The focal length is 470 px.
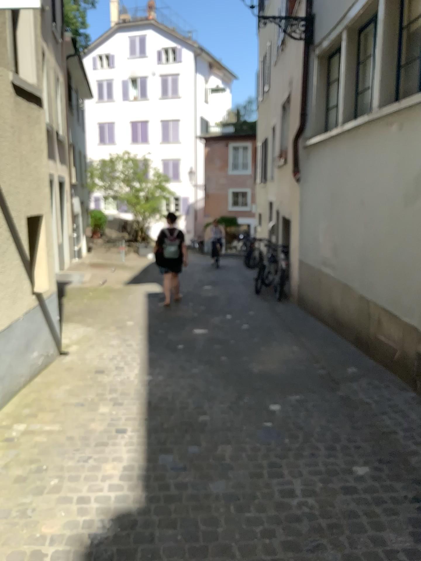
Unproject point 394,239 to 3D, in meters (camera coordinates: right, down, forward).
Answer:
(1.67, -0.36, 4.31)

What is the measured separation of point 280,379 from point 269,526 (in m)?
2.14

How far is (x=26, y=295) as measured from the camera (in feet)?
13.6

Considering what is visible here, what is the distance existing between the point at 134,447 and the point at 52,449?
0.51 meters

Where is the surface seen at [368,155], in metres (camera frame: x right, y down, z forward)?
(1.55, -1.22, 4.69)

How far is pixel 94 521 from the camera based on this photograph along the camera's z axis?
2303 mm

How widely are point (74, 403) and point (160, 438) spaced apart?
0.97 m

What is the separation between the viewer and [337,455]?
2961mm

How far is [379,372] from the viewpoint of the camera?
4.37 meters

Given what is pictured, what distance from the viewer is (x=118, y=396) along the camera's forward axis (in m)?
3.91

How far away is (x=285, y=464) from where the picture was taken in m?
2.85

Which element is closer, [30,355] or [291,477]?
[291,477]

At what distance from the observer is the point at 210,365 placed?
4.77 metres

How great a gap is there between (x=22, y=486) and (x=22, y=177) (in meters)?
2.73

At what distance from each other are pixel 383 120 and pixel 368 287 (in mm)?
1626

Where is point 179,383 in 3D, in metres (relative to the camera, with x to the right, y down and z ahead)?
(-0.28, 0.94, 4.26)

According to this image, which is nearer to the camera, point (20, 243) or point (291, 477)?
point (291, 477)

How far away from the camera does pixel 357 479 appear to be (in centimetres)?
270

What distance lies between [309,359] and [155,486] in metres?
2.71

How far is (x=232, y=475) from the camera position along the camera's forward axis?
2713mm
